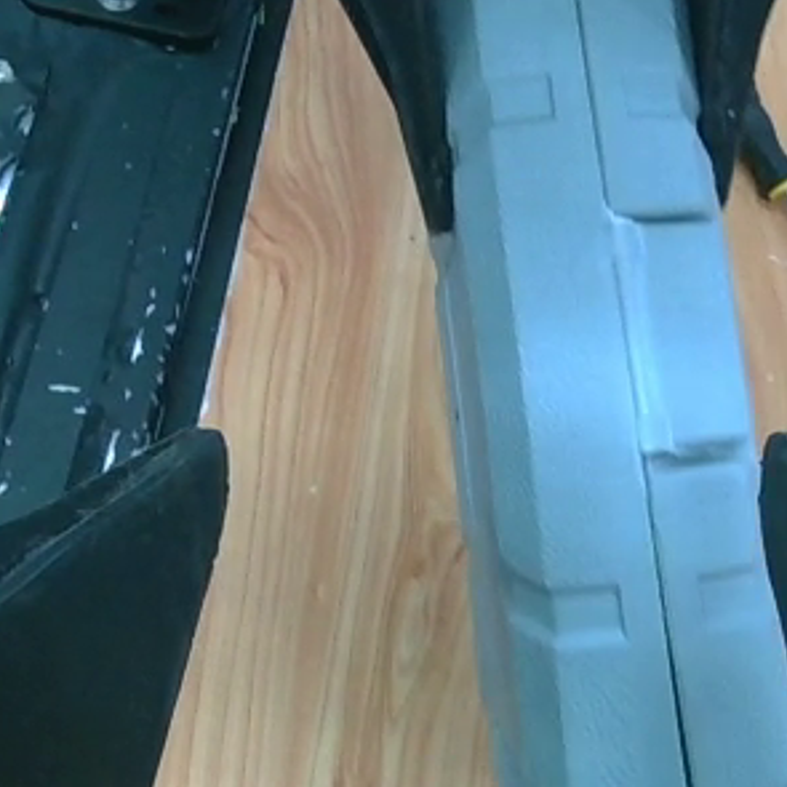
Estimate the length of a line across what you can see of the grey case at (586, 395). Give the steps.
Real size ≈ 5.4 cm
Opposite edges: (455, 416), (742, 372)
Size in pixels = sqrt((742 - 455)^2 + (416 - 372)^2) = 290 px
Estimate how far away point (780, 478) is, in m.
0.139
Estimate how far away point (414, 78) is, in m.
0.183
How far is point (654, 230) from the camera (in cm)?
18.0
